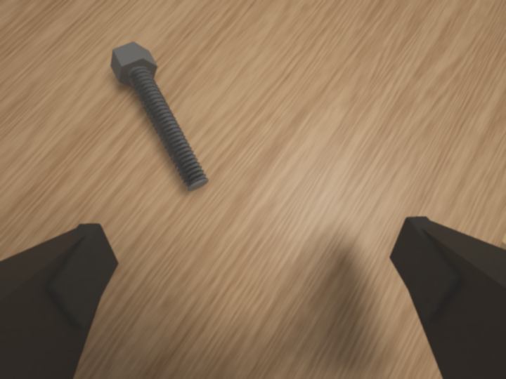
**Question:** How deep is the spot at (x=187, y=98) relative to the fingertips, in the gripper's pointing direction?
**Answer:** Around 59 mm

**Question:** How deep is the bolt relative to the fingertips, in the gripper's pointing direction?
**Answer:** Around 52 mm

**Question:** How deep is the spot at (x=288, y=184) relative to the fingertips, in the gripper's pointing direction?
**Answer:** Around 34 mm

**Question:** How deep is the spot at (x=79, y=6) relative to the fingertips, in the gripper's pointing direction?
**Answer:** Around 88 mm

**Question:** Lateral shift needed to align the end effector with the bolt?
**Answer:** 47 mm to the left

**Question:** The gripper needs to line up with the spot at (x=288, y=184); what side-to-side move does that take?
**Answer:** 17 mm to the right

**Question:** Tell me the sideways offset of the spot at (x=79, y=6) relative to the end effector.
**Answer:** 83 mm to the left

**Question:** L/R offset to the spot at (x=187, y=98) from the tips?
**Answer:** 30 mm to the left

